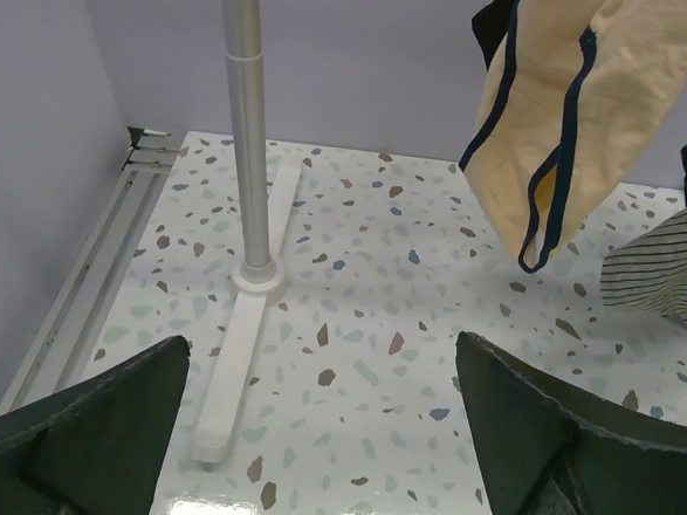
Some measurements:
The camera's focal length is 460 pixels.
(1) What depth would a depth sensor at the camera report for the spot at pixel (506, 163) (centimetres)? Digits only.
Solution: 31.7
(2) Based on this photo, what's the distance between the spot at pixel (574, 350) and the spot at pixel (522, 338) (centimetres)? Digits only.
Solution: 5.5
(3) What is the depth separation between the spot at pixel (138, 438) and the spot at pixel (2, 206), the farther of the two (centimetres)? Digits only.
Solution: 30.1
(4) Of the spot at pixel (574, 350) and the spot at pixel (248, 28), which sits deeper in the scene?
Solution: spot at pixel (574, 350)
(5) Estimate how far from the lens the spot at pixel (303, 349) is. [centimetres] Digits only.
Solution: 44.5
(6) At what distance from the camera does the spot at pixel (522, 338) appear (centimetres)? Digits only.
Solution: 47.7
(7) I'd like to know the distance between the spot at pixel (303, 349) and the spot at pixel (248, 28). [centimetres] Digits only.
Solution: 28.5
